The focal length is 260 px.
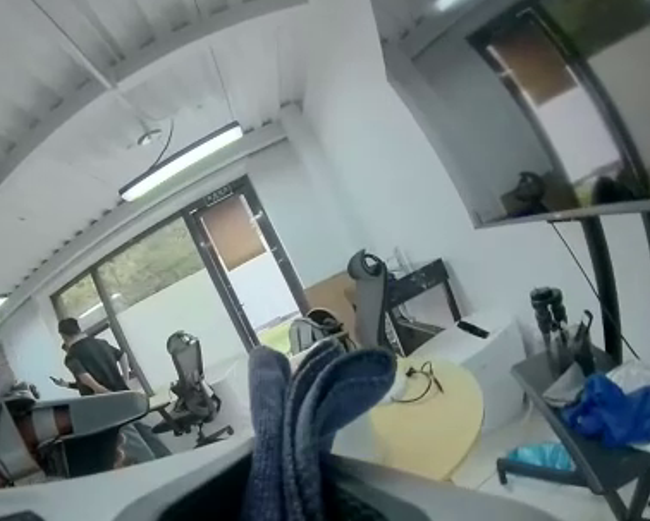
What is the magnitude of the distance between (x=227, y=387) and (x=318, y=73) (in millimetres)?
2823

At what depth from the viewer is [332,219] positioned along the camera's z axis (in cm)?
269.8

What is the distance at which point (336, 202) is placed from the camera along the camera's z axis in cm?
263.7

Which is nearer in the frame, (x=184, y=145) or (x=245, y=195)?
(x=184, y=145)

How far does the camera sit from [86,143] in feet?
5.065

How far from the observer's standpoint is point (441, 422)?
1.468 ft

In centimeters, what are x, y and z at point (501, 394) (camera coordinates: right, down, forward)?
(86.0, 58.6, 103.0)

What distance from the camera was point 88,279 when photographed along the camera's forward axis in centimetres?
275.0

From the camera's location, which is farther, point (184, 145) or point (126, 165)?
point (184, 145)

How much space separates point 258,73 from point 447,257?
6.974ft

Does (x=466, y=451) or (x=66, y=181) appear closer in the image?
(x=466, y=451)

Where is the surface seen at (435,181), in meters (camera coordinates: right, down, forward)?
(0.593, -0.430, 1.379)

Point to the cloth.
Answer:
[286,513]

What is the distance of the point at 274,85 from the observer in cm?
230.6

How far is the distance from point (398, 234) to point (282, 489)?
2081 mm

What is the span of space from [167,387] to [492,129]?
3.817 metres

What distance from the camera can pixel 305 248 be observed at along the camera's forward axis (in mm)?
2914

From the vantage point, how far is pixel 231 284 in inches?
119.86
